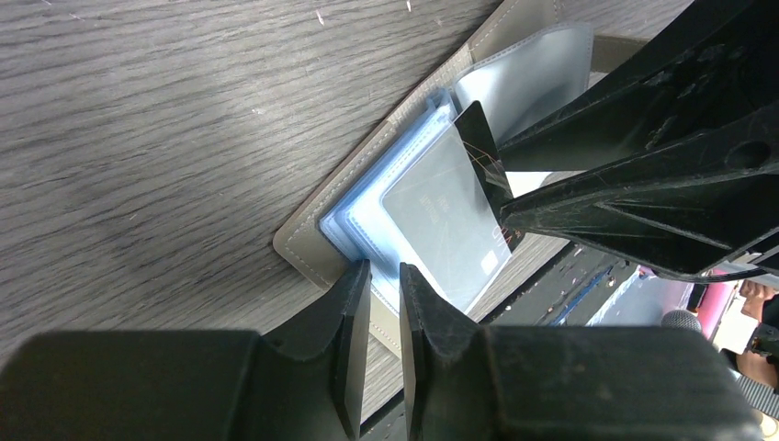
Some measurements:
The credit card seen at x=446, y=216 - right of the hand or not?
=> yes
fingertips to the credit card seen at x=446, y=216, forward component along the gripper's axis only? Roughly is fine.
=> Close to 2 cm.
